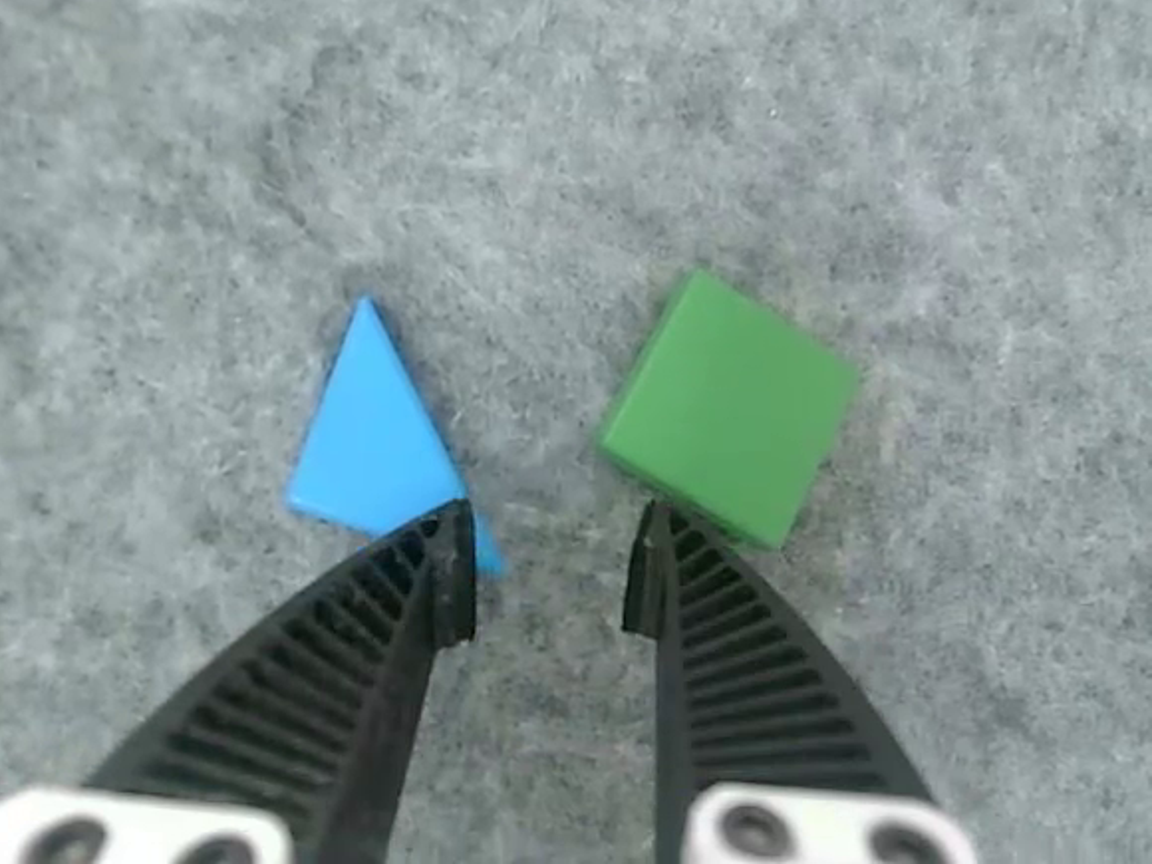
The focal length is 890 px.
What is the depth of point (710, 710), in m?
0.093
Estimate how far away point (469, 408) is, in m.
0.149
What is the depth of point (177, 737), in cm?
8.6
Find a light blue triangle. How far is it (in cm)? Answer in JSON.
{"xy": [368, 449], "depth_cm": 13.7}
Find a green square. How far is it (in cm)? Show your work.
Position in the image: (733, 406)
Edge pixels: (640, 357), (820, 460)
Apparent size = sqrt((820 - 640)^2 + (460 - 357)^2) = 207 px
Physical size ≈ 3.6 cm
Depth = focal length * physical size / apparent size = 890 * 3.6 / 207 = 15.5 cm
